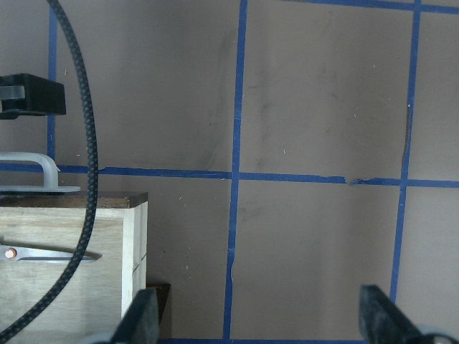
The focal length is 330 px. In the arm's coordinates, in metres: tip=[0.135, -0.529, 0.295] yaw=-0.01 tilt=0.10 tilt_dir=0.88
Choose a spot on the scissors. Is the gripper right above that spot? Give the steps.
Scissors: at (10, 254)
Spot straight below the gripper: (227, 210)
Gap right in the image ≈ -0.215 m
Gap up in the image ≈ -0.019 m
Image right, in the arm's axes = (cos(yaw), sin(yaw)) = (cos(-0.01), sin(-0.01)) = (1.000, -0.010)
Image up, in the arm's axes = (-sin(yaw), cos(yaw)) = (0.010, 1.000)
Move = gap right · image right + gap up · image up = -0.215 · (1.000, -0.010) + (-0.019) · (0.010, 1.000) = (-0.215, -0.017) m
New position = tip + move = (0.135, -0.529) + (-0.215, -0.017) = (-0.080, -0.546) m
Distance to move = √((-0.215)² + (-0.017)²) = 0.216 m
Lined up (within 0.02 m)? 0.216 ≥ 0.02, so no
